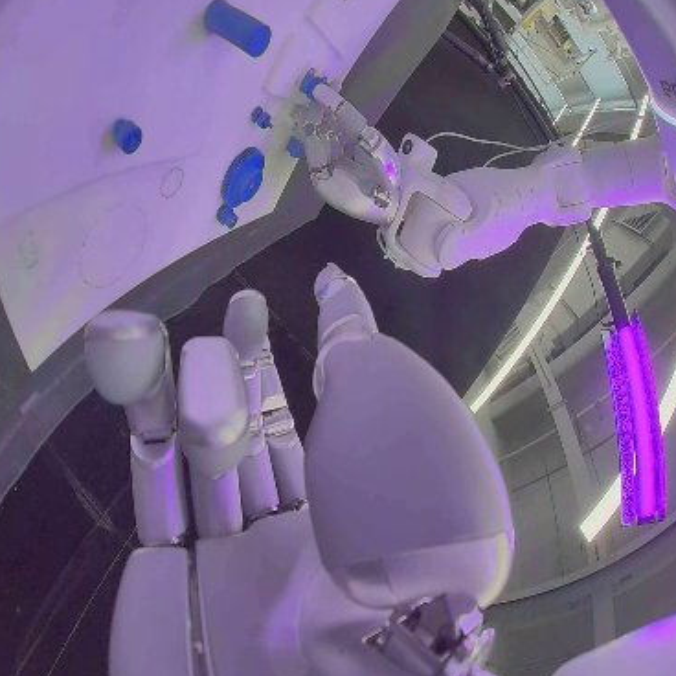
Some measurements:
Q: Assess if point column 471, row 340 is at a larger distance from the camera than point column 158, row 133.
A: yes
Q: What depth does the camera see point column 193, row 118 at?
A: about 5.2 inches
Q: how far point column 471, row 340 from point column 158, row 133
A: about 51.2 inches
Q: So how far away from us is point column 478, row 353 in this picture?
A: about 45.9 inches
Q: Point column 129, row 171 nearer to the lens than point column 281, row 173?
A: yes
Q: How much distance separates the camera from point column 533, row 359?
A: about 80.5 inches
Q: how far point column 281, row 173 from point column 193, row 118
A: about 8.9 inches
